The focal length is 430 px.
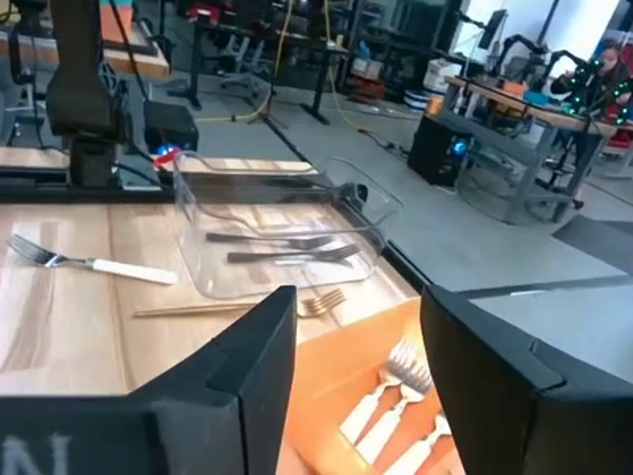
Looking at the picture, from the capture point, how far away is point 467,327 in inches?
3.24

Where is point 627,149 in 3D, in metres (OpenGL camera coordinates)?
(3.947, 1.113, -5.263)

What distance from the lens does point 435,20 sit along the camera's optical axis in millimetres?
4878

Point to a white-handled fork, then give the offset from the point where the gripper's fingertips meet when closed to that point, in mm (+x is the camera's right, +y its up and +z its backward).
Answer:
(94, 261), offset (-250, -9, -354)

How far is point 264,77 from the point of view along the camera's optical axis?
182.21 inches

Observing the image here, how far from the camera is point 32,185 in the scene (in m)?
0.545

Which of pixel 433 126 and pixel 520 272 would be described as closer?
pixel 520 272

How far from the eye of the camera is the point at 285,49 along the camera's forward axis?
435.2cm

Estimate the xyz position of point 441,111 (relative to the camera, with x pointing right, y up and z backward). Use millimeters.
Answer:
(1085, 1094, -3672)

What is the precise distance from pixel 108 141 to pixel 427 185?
3.322m

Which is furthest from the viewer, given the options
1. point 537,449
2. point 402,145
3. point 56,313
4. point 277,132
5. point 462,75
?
point 402,145

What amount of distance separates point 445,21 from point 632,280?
135.16 inches

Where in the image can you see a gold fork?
(239, 308)

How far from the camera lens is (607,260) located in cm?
297.4

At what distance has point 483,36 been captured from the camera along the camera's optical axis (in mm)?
3975

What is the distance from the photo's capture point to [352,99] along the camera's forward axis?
524.2cm

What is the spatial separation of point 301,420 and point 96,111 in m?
0.428

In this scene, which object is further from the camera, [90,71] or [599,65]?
[599,65]

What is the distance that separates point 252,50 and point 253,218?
428.8cm
